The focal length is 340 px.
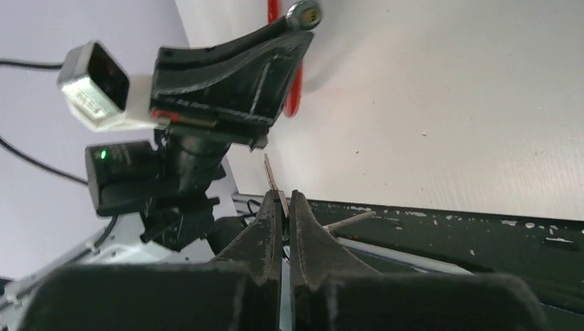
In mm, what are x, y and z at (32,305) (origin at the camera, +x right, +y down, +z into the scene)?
(-24, 13, 32)

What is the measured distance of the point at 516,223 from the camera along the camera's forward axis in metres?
0.249

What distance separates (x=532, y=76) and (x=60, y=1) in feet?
2.926

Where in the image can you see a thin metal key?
[270,175]

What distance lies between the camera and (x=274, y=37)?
0.254m

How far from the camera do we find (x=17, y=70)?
69.3cm

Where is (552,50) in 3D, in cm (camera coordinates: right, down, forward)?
(15.1, -6.7, 19.6)

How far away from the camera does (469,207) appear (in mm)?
281

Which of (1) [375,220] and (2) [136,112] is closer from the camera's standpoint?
(2) [136,112]

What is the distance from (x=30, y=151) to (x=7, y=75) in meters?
0.159

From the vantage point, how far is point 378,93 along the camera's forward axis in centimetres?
32.6

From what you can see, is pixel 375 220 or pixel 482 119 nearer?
pixel 482 119

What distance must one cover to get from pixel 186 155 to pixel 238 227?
264mm

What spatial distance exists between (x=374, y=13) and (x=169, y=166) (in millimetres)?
231

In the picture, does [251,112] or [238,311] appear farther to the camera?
[251,112]

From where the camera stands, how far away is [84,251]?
36.9 cm

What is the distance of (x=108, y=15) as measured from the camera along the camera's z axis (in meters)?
0.773

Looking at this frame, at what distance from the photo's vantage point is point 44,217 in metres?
0.707
